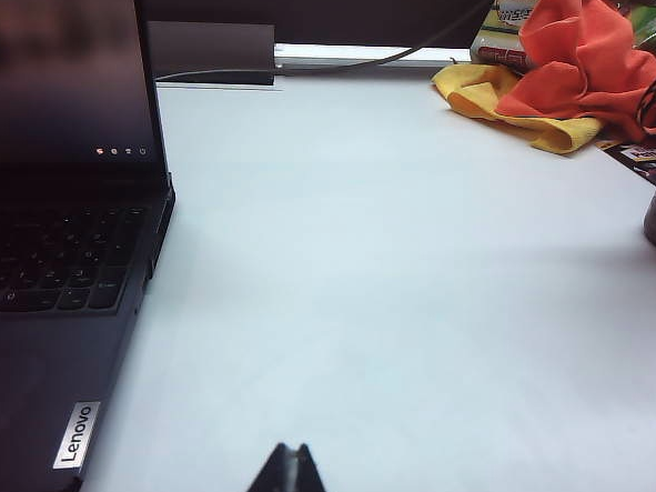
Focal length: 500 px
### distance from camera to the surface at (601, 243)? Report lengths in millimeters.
I'd say 370 mm.

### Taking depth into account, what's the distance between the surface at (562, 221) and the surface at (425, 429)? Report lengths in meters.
Estimated: 0.23 m.

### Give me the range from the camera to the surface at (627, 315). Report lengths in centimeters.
The depth is 31 cm.

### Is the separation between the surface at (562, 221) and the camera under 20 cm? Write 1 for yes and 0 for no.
0

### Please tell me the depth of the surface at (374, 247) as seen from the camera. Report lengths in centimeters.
Somewhere near 36 cm.

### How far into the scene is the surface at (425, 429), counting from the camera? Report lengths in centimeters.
Looks like 24 cm.

